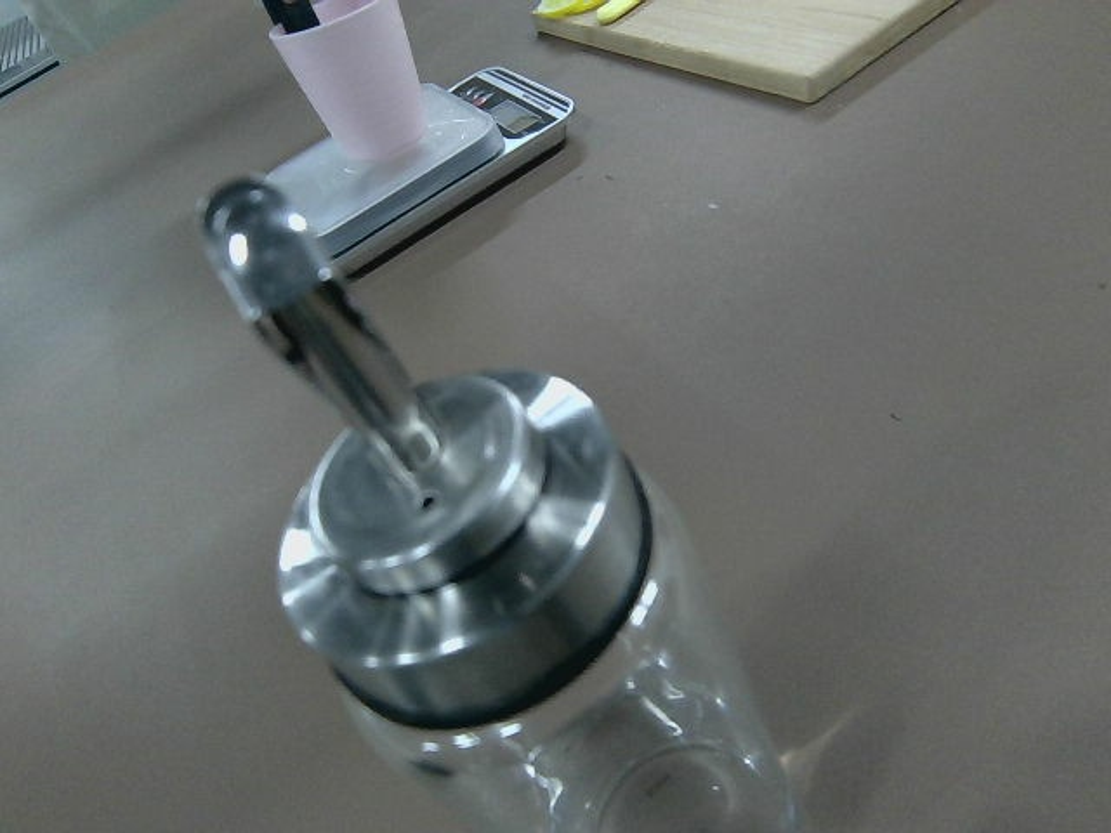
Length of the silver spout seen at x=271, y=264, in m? Maybe 0.040 m.
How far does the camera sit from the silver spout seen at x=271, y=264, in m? Close to 0.084 m.
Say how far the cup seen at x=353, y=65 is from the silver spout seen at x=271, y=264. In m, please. 0.402 m or so.
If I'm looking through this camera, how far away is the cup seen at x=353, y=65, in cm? 43.7 cm from the camera.
